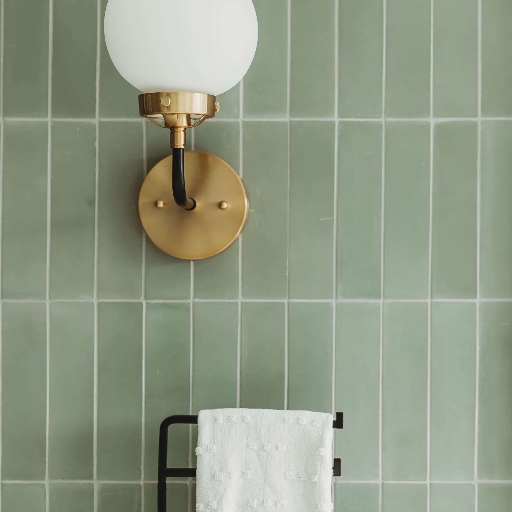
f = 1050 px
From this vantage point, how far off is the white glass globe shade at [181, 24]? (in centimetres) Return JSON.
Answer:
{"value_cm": 107.0}
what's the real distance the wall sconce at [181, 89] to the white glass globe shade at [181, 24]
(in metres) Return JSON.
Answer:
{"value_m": 0.067}
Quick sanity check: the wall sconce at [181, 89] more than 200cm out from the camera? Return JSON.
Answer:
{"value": false}
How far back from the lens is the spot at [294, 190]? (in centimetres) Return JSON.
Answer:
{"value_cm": 121.7}
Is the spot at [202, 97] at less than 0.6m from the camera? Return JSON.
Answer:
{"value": false}
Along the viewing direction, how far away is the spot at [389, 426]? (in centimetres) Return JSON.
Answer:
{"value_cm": 121.8}
